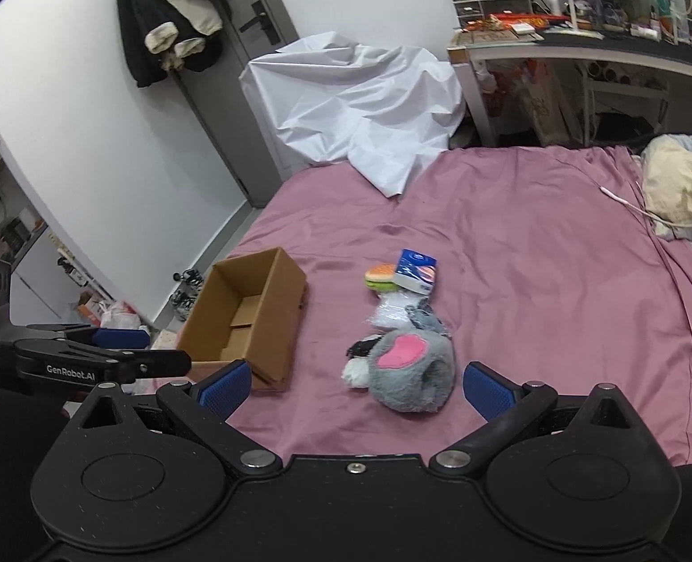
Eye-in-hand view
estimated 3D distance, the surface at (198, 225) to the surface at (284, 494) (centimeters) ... 178.4
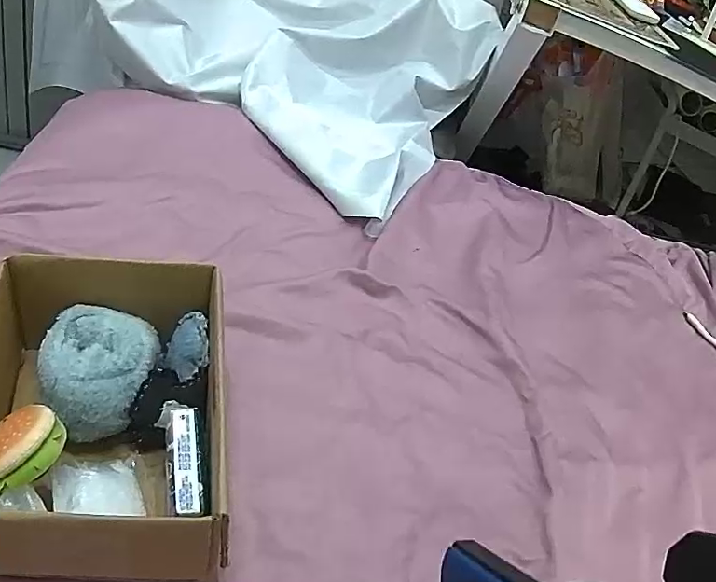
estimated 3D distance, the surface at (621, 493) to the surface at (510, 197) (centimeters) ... 38.2
